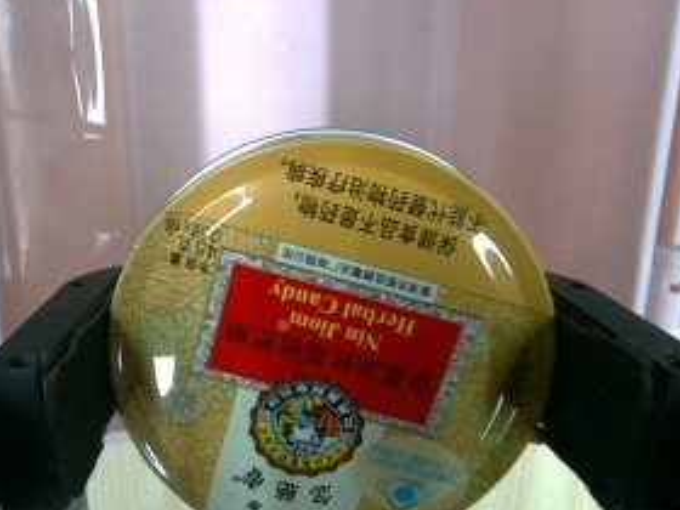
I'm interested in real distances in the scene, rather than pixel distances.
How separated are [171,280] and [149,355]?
0.01 m

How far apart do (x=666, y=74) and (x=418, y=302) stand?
0.318 feet

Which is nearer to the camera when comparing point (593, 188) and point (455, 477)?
point (455, 477)

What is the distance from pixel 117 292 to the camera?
71mm

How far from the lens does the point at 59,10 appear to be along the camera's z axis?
20.9cm

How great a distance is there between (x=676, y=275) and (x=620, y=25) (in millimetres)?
62

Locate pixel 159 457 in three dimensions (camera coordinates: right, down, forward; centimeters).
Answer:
(-2.6, 3.0, 7.4)

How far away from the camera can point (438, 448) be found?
7.5 cm

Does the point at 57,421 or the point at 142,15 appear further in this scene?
the point at 142,15

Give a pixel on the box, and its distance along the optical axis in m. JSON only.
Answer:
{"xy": [365, 57], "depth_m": 0.236}

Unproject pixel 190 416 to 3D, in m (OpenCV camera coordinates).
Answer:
(-0.021, 0.023, 0.072)

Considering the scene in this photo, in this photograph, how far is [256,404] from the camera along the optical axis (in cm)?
7.1

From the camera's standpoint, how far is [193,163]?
0.759 feet

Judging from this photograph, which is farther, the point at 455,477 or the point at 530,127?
the point at 530,127

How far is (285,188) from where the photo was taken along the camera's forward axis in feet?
0.22

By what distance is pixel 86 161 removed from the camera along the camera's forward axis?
0.22 meters

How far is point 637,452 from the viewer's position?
0.220ft

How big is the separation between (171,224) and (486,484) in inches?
2.28
